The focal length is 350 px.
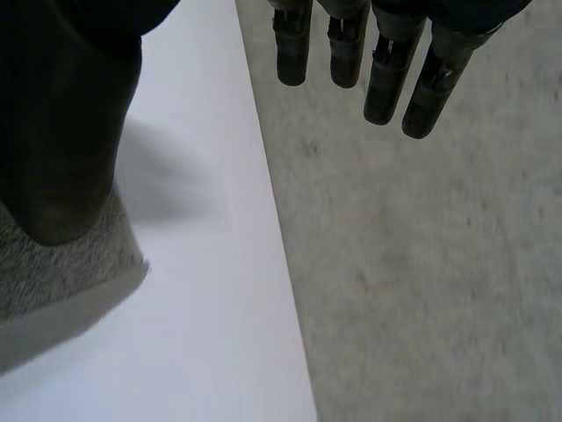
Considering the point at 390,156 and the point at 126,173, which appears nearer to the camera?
the point at 126,173

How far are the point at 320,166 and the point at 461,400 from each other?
0.375 meters

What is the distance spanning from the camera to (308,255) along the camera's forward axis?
0.524 metres

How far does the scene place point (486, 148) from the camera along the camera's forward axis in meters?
0.452

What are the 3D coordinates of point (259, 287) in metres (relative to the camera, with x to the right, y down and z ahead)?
(-0.023, 0.101, 0.438)

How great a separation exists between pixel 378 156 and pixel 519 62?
0.207 metres

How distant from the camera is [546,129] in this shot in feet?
1.414

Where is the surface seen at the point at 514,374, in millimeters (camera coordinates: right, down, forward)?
(306, 216, 444)

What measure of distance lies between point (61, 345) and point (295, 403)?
0.347 metres

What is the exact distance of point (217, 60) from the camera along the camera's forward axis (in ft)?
1.439

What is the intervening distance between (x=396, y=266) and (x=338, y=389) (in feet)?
0.668

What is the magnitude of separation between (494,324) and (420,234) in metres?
0.149

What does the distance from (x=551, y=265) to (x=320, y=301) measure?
0.989 feet

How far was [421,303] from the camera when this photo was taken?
18.81 inches

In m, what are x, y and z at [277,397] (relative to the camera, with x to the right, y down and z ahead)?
(0.000, 0.234, 0.425)

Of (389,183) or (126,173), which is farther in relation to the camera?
(389,183)

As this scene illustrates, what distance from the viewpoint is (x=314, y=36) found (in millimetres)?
517

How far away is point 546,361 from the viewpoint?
1.423ft

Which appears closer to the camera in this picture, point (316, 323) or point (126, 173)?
point (126, 173)

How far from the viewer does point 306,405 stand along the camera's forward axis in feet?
1.619

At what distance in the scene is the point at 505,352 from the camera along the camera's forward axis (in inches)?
17.61
